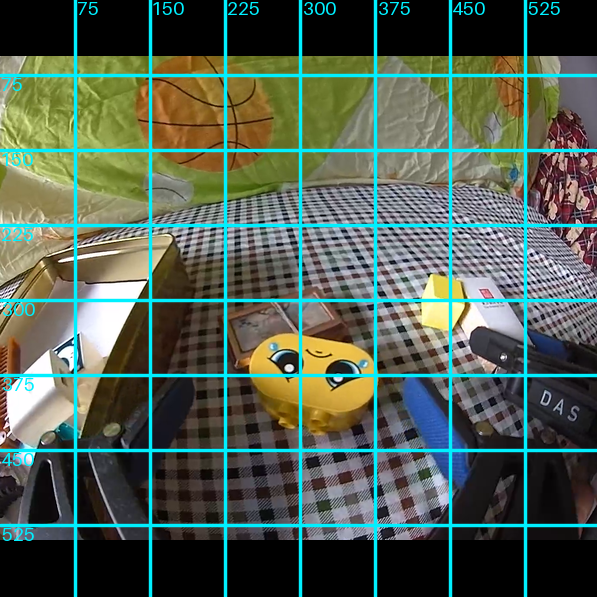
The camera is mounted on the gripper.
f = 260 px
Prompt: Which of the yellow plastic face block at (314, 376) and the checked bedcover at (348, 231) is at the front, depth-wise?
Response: The yellow plastic face block

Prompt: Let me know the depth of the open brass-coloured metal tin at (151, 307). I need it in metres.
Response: 0.138 m

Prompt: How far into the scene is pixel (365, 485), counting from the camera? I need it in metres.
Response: 0.102 m

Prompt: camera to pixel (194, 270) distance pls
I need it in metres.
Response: 0.228 m

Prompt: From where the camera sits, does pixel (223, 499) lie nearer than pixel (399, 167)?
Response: Yes

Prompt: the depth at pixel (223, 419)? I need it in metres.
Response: 0.131 m

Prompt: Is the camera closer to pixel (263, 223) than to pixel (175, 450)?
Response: No

